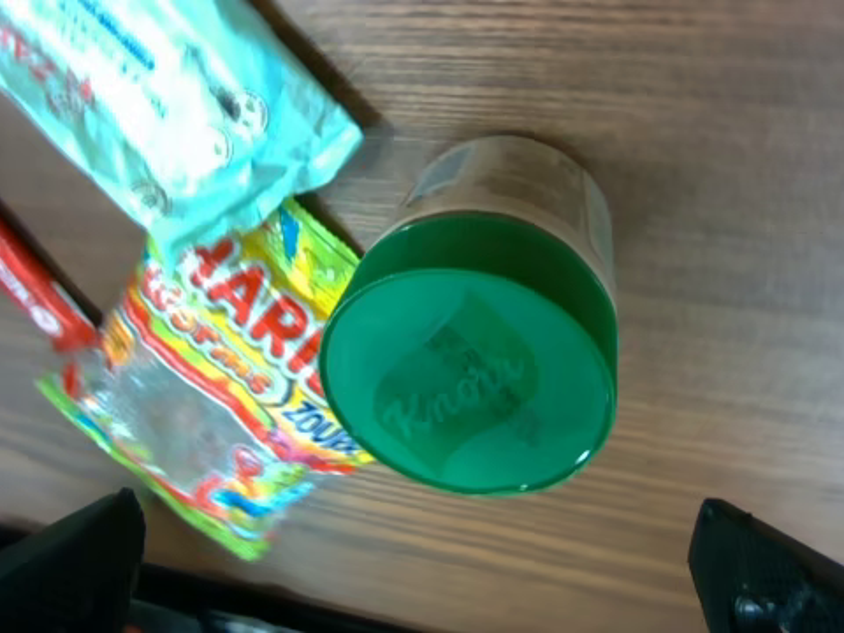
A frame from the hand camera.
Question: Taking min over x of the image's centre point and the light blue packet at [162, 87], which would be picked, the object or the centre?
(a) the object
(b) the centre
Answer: a

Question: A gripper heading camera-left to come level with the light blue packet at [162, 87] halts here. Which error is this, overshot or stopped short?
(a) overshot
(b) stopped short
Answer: b

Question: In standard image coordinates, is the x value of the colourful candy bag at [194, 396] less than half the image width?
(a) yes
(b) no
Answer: a

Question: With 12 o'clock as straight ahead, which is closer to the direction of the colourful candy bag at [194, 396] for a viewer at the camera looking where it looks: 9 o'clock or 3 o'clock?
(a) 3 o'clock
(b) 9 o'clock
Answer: b

